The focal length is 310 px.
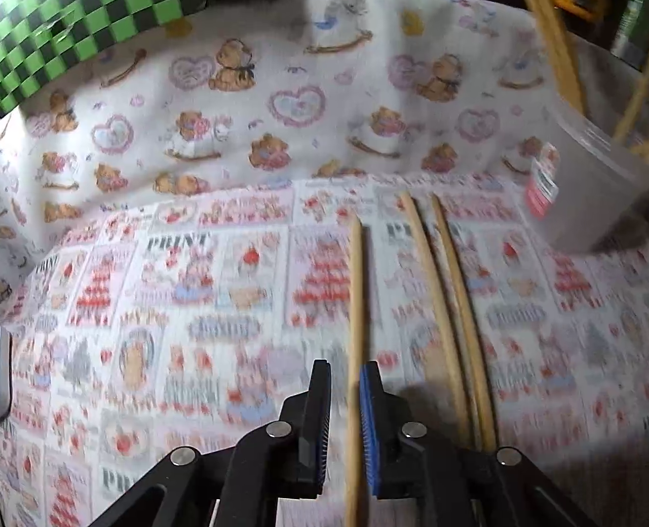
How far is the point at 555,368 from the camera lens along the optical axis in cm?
13.9

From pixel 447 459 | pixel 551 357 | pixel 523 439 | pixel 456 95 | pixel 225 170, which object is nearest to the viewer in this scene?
pixel 447 459

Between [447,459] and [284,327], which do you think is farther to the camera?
[284,327]

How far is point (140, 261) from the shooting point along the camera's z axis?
200 mm

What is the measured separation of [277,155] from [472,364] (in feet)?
0.610

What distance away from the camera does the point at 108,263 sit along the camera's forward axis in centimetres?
20.2

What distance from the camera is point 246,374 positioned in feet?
0.498

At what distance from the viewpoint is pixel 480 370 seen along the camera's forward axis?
0.462 feet

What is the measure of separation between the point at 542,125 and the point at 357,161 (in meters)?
0.159

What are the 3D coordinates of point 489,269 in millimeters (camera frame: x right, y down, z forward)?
(106, 2, 181)

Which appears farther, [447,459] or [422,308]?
[422,308]

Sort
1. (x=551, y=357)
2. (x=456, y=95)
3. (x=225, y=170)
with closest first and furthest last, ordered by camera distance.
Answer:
(x=551, y=357)
(x=456, y=95)
(x=225, y=170)

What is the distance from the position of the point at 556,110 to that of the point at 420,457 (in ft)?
0.678

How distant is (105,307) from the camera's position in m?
0.179

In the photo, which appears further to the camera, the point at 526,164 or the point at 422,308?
the point at 526,164

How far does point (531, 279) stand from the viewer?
0.574 feet

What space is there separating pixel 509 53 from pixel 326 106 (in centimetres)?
13.1

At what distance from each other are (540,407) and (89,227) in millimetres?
370

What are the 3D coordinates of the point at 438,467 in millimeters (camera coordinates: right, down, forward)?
(25, 46, 56)

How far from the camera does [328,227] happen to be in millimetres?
206

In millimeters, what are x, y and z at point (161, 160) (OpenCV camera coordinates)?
(-121, -79, 200)

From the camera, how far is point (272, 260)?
0.192m

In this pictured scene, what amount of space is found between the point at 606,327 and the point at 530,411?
0.321ft
